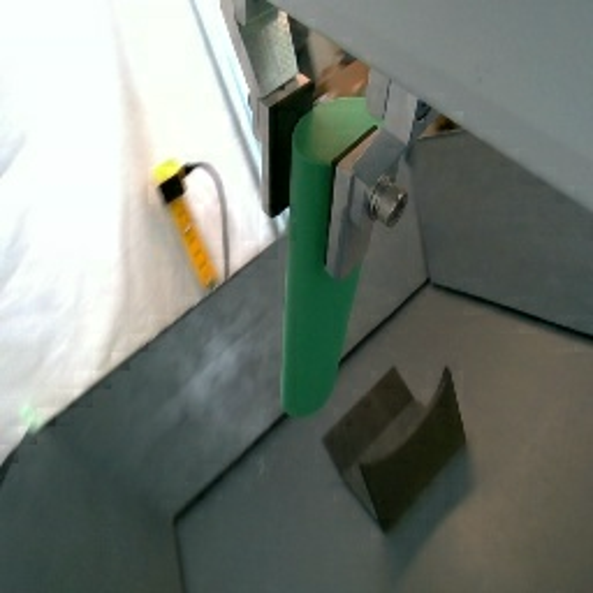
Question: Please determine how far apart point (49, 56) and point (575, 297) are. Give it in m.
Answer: Looks like 0.800 m.

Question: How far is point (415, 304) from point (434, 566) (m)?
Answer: Around 0.348 m, point to point.

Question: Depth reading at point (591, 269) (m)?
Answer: The camera is 0.413 m from point (591, 269).

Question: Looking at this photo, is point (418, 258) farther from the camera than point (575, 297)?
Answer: Yep

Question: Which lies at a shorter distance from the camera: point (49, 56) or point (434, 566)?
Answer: Point (434, 566), by the look of it.

